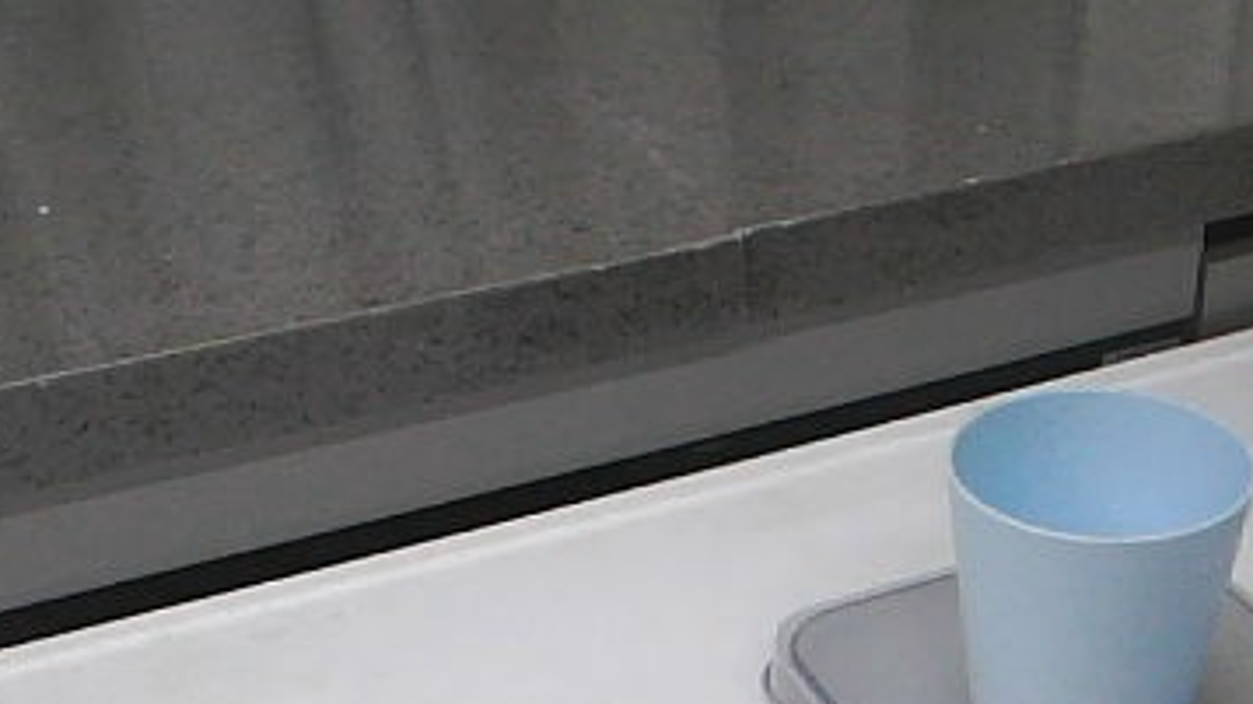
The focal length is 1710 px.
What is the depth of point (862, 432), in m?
0.694
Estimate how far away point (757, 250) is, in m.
0.631
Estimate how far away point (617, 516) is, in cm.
65.0
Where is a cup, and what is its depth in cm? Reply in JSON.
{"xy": [1097, 499], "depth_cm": 46.0}
